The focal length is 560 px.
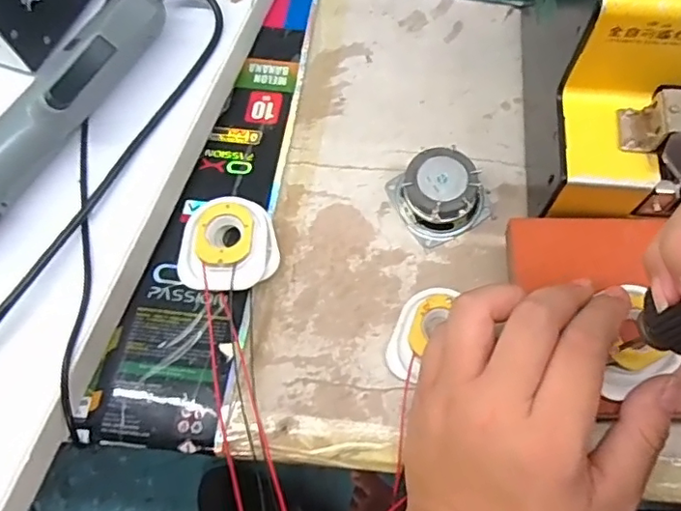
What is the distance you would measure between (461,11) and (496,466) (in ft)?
1.061

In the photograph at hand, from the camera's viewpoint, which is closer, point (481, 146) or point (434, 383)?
point (434, 383)

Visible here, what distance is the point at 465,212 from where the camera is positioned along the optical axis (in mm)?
337

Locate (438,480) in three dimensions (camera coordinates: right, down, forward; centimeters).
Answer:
(4.6, 10.4, 26.9)

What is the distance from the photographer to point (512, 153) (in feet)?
1.229

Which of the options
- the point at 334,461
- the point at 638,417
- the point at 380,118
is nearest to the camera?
the point at 638,417

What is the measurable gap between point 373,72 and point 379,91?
0.053 feet

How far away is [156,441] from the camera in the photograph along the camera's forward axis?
321 mm

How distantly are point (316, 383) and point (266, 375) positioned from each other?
0.028 meters

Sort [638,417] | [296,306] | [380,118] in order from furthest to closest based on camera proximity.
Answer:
[380,118] → [296,306] → [638,417]

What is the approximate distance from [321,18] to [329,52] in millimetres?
31

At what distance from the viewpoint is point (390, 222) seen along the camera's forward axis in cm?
36.3

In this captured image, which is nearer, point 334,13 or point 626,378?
point 626,378

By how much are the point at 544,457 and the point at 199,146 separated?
0.907 ft

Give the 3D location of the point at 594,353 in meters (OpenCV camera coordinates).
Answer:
(0.110, 0.042, 0.239)

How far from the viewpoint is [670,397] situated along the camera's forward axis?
0.811ft

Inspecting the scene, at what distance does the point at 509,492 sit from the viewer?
0.244 meters

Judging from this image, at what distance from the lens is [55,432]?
1.027ft

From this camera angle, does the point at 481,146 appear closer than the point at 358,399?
No

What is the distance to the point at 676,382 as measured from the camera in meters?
0.247

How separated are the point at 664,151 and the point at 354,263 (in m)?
0.184

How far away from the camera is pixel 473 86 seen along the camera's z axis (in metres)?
0.393

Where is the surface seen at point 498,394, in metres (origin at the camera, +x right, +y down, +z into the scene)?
(0.069, 0.060, 0.246)
